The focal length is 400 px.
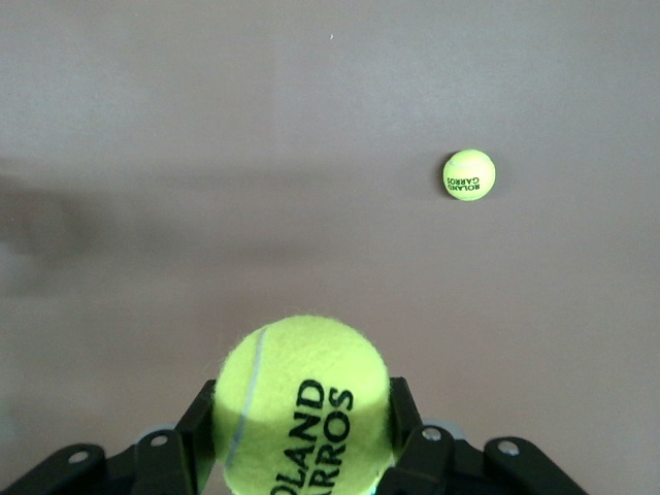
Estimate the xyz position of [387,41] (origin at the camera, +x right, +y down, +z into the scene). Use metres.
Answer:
(0.073, -0.278, 0.531)

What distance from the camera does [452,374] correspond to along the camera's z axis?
67.5 cm

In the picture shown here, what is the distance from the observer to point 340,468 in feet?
0.42

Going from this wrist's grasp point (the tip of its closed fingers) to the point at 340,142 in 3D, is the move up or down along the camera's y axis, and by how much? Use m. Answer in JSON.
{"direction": "up", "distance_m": 0.212}

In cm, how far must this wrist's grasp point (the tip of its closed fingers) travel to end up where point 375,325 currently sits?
50.0

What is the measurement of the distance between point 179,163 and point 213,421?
523 millimetres

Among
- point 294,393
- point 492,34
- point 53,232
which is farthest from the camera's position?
point 53,232

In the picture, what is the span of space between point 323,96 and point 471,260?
1.082 ft

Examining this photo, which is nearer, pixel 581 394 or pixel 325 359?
pixel 325 359

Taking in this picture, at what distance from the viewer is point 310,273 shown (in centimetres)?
63.0

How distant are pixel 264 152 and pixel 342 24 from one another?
7.91 inches

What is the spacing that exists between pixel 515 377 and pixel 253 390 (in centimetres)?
66.2

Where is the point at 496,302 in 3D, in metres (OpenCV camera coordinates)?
(0.262, 0.085, 0.634)

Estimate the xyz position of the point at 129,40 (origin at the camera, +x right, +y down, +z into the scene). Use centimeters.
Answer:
(-27.8, -28.6, 54.1)

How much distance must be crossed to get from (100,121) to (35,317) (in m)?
0.36

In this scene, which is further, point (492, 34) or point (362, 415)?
point (492, 34)

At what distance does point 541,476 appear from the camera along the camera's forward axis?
92 mm

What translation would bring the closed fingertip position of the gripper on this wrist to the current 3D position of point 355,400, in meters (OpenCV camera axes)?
(0.018, -0.010, -0.033)

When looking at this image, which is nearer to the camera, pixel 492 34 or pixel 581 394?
pixel 492 34

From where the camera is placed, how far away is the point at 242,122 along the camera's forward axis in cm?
56.8

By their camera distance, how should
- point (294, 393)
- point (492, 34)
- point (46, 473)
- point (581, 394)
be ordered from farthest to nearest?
point (581, 394) → point (492, 34) → point (294, 393) → point (46, 473)

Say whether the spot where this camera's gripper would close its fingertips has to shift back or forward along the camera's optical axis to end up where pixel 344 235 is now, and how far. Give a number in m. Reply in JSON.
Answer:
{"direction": "forward", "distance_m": 0.447}

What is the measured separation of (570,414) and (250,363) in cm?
75.2

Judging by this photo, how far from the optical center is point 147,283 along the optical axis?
2.114 feet

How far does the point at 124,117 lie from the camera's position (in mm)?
571

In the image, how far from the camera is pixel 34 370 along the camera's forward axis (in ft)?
2.29

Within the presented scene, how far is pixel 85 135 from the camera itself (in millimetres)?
580
